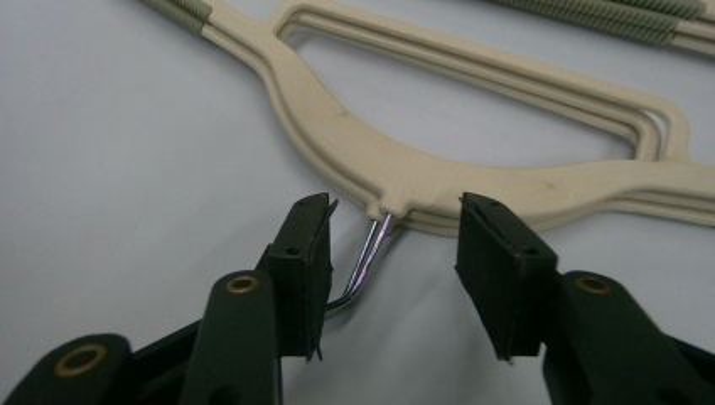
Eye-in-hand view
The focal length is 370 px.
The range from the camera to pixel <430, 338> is 0.108 m.
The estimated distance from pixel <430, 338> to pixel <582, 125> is 0.097 m.
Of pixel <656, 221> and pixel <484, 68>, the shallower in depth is pixel <656, 221>.
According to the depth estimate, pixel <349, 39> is 0.156 m from the camera.
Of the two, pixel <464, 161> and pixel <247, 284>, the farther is pixel <464, 161>.
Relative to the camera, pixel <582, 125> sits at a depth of 0.136 m.
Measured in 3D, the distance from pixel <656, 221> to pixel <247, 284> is 0.131 m.
